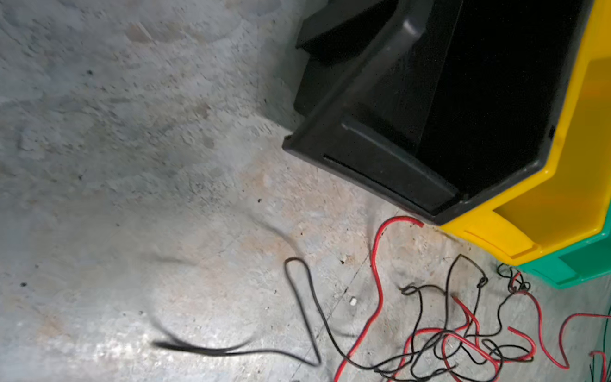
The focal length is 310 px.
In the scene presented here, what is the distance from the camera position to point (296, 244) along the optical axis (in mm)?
178

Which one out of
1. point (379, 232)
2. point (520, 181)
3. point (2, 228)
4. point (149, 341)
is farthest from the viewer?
point (379, 232)

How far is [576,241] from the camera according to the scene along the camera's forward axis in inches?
9.13

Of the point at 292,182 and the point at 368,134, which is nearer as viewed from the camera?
the point at 368,134

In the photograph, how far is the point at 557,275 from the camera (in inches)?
11.90

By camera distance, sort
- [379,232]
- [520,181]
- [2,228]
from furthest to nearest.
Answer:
1. [379,232]
2. [520,181]
3. [2,228]

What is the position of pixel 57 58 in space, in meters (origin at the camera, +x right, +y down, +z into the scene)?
(-0.088, -0.044, 0.117)

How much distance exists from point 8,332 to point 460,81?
10.34 inches

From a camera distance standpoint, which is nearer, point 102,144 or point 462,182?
point 102,144

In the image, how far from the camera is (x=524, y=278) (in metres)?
0.35

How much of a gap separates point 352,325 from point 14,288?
6.95 inches

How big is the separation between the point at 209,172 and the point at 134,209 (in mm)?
35

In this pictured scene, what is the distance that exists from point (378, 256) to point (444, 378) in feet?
0.52

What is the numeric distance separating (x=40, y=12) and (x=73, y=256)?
82 millimetres

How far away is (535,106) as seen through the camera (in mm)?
167

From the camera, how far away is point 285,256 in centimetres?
17.5

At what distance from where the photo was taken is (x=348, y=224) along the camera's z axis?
0.648 feet

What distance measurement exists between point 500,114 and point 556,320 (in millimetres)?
400

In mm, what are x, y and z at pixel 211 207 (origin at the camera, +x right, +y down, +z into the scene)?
(-45, 8, 151)

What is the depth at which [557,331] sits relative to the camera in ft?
1.40

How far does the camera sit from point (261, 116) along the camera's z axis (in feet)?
0.53

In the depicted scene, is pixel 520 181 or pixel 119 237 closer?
pixel 119 237

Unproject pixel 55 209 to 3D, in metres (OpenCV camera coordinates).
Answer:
(-0.094, 0.007, 0.120)
